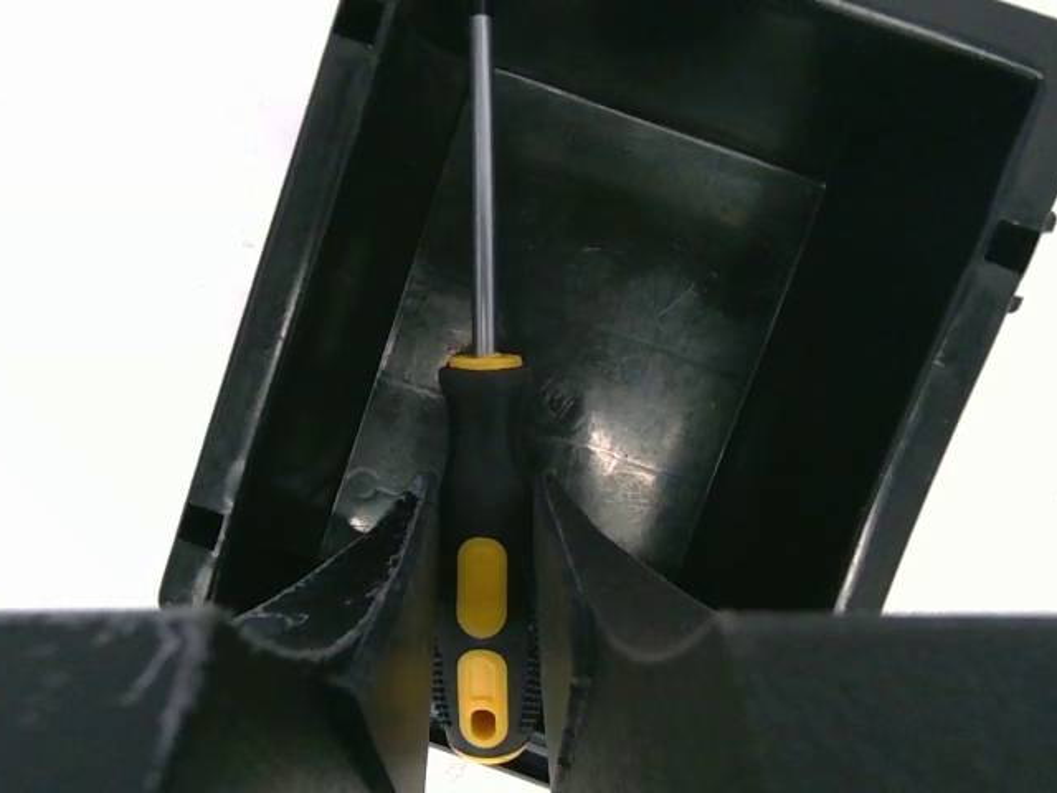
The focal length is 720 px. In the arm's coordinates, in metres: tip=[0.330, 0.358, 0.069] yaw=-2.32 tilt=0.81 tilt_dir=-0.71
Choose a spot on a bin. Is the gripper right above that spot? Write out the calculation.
Bin: pixel (291, 281)
Going straight down, the gripper lands at: (490, 488)
Gap right in the image ~ -0.031 m
Gap up in the image ~ 0.041 m
Image right, in the arm's axes = (cos(yaw), sin(yaw)) = (cos(-2.32), sin(-2.32)) = (-0.681, -0.732)
Image up, in the arm's axes = (-sin(yaw), cos(yaw)) = (0.732, -0.681)
Move = gap right * image right + gap up * image up = -0.031 * (-0.681, -0.732) + 0.041 * (0.732, -0.681) = (0.051, -0.005) m
Target = tip + move = (0.330, 0.358) + (0.051, -0.005) = (0.381, 0.353) m
Distance to move = sqrt(0.051**2 + (-0.005)**2) = 0.051 m
Lined up (within 0.02 m)? 0.051 >= 0.02, so no
